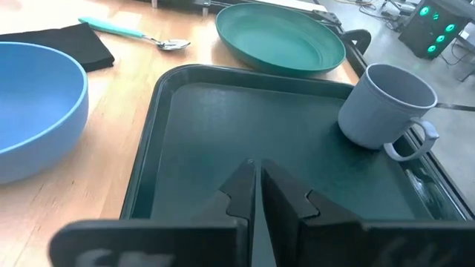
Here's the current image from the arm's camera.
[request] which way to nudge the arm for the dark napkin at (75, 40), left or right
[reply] Left.
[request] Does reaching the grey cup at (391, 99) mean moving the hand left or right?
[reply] Right.
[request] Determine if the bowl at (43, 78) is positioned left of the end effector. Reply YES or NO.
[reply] YES.
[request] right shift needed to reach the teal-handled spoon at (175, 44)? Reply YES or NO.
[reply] NO.
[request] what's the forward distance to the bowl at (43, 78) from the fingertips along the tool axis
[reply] 6.5 inches.
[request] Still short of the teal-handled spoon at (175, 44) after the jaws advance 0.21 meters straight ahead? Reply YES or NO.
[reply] YES.
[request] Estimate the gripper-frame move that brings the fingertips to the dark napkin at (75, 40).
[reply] 10.1 inches to the left, 2.3 inches up and 11.4 inches forward.
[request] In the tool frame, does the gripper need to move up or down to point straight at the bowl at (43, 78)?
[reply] Up.
